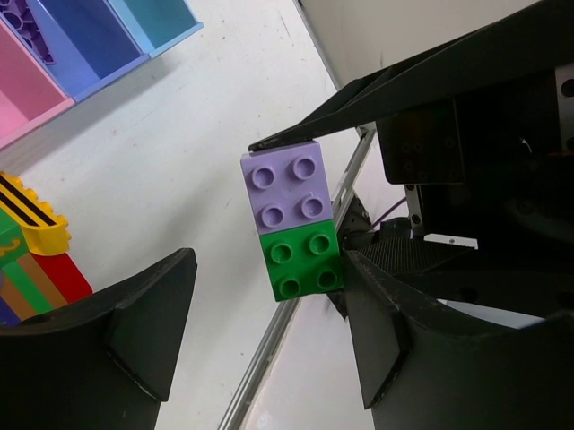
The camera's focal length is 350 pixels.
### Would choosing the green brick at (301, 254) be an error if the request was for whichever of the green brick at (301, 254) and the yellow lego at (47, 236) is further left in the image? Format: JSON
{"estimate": "yes"}

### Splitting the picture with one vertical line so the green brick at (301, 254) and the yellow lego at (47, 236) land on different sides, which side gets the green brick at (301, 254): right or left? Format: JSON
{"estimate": "right"}

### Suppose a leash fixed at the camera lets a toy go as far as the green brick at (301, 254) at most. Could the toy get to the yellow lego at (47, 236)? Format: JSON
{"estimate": "no"}

